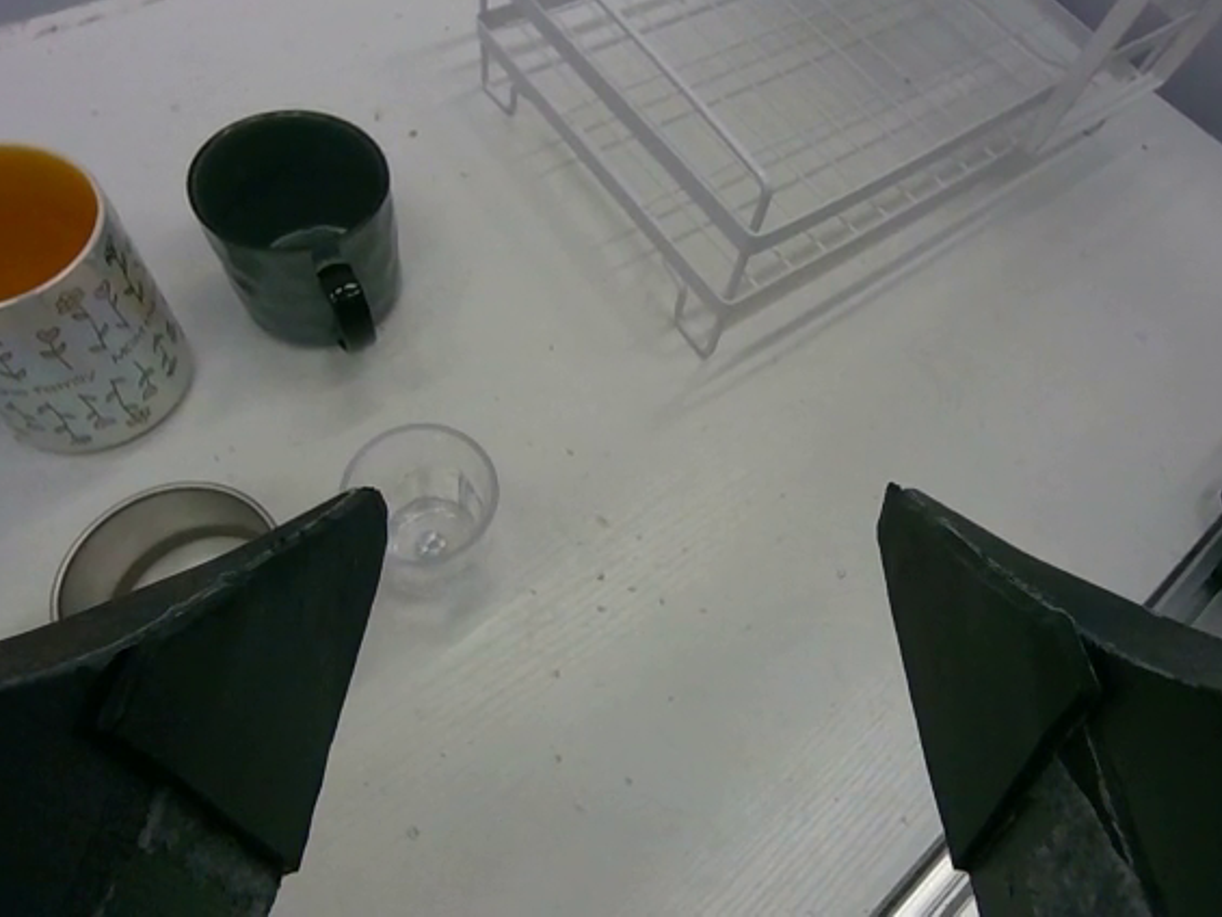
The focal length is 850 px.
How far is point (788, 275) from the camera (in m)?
0.47
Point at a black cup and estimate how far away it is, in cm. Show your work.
Pixel: (290, 182)
Opposite edges: (280, 110), (307, 345)
Apparent size = sqrt((307 - 280)**2 + (345 - 110)**2) = 237 px
Physical size ~ 11.6 cm
Depth = focal length * physical size / apparent size = 850 * 11.6 / 237 = 41.6 cm
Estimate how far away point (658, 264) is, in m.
0.51
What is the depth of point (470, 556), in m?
0.41
